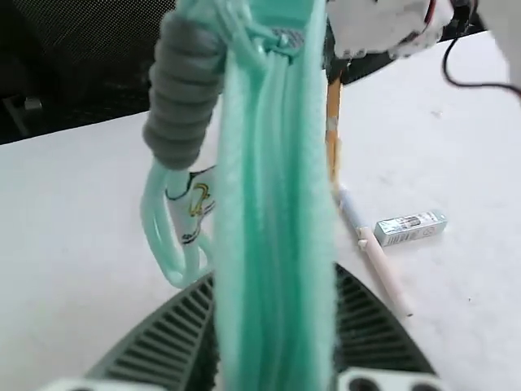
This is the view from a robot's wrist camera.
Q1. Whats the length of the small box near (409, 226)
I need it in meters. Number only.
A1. 0.060

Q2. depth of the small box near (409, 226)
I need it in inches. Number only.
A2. 12.1

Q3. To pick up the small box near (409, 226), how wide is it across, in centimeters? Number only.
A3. 2.1

